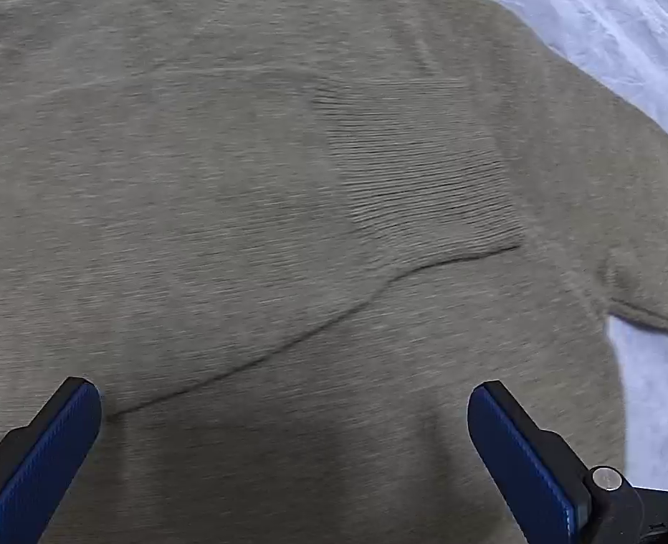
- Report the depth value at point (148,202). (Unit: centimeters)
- ~14.5 cm
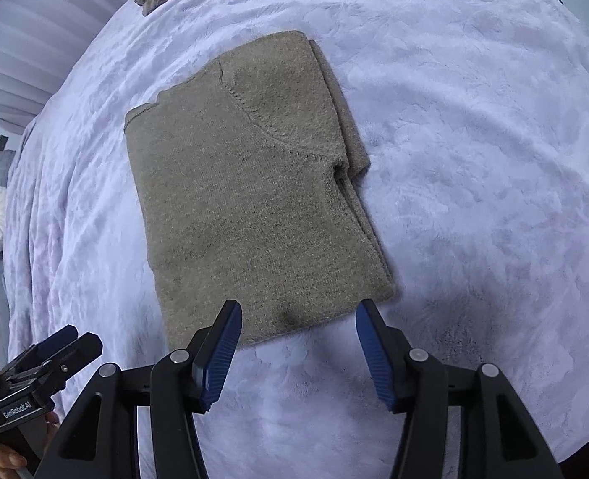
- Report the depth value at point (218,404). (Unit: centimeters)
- ~20.3 cm
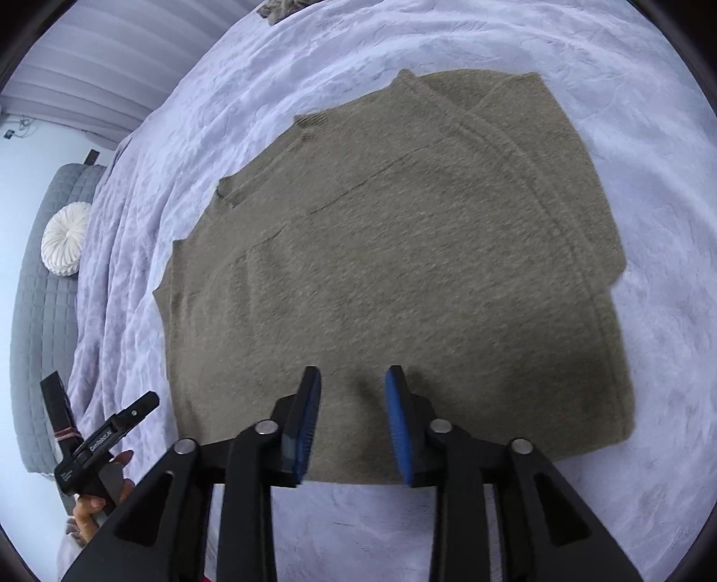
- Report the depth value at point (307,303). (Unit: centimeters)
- ~18.9 cm
